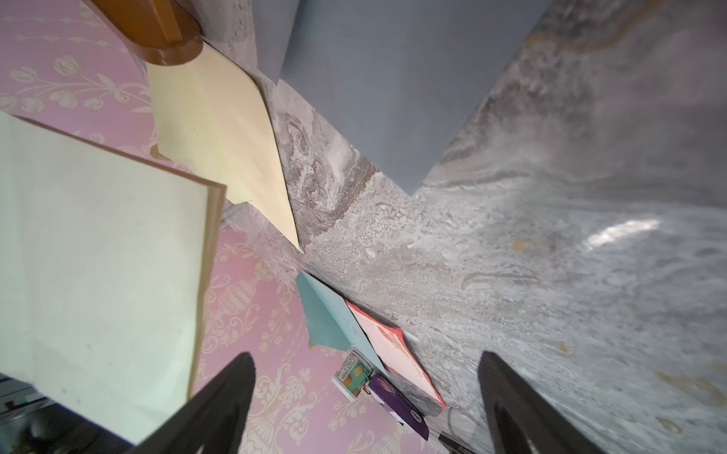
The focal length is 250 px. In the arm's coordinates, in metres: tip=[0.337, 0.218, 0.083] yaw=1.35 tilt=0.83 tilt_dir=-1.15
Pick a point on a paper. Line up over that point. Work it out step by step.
Paper: pixel (216, 134)
Where the gripper would land: (460, 239)
Gap right in the picture ≈ -0.276 m
Gap up in the picture ≈ -0.064 m (measured in the arm's xy plane; from this camera angle, the point appears above the landing spot)
Picture right, in the arm's axes = (cos(yaw), sin(yaw)) = (cos(1.35), sin(1.35)) = (0.219, 0.976)
Picture up, in the arm's axes = (-sin(yaw), cos(yaw)) = (-0.976, 0.219)
Move = gap right × picture right + gap up × picture up = -0.276 × (0.219, 0.976) + (-0.064) × (-0.976, 0.219) = (0.002, -0.283) m
Target = tip + move = (0.337, 0.218) + (0.002, -0.283) = (0.339, -0.065) m
Distance to move = √(0.002² + (-0.283)²) = 0.283 m
Lined up to begin with (within 0.02 m)? 0.283 ≥ 0.02, so no
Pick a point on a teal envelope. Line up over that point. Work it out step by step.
Teal envelope: pixel (334, 330)
Where the gripper would land: (460, 239)
Gap right in the picture ≈ -0.129 m
Gap up in the picture ≈ -0.407 m
Picture right, in the arm's axes = (cos(yaw), sin(yaw)) = (cos(1.35), sin(1.35)) = (0.219, 0.976)
Picture up, in the arm's axes = (-sin(yaw), cos(yaw)) = (-0.976, 0.219)
Move = gap right × picture right + gap up × picture up = -0.129 × (0.219, 0.976) + (-0.407) × (-0.976, 0.219) = (0.369, -0.215) m
Target = tip + move = (0.337, 0.218) + (0.369, -0.215) = (0.706, 0.003) m
Distance to move = √(0.369² + (-0.215)²) = 0.427 m
Lined up to begin with (within 0.02 m)? 0.427 ≥ 0.02, so no
